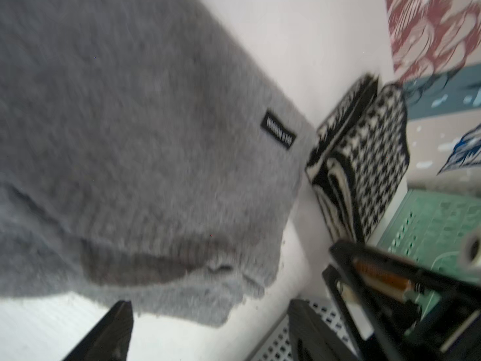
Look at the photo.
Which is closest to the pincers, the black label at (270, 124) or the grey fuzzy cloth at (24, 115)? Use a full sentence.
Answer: If you compare the black label at (270, 124) and the grey fuzzy cloth, the one nearest the gripper jaws is the grey fuzzy cloth.
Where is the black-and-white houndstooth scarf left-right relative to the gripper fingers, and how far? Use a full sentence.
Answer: I need to move sideways to line up with the black-and-white houndstooth scarf, and the move is 8 in to the right.
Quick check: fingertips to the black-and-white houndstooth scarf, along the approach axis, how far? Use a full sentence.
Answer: Measured along the approach axis, the fingertips are short of the black-and-white houndstooth scarf by 8 in.
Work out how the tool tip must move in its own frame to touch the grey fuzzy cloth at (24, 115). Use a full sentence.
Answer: Measured from the fingertips in the gripper's own frame, the grey fuzzy cloth at (24, 115) lies 4 in to the left, 3 in up and 2 in forward.
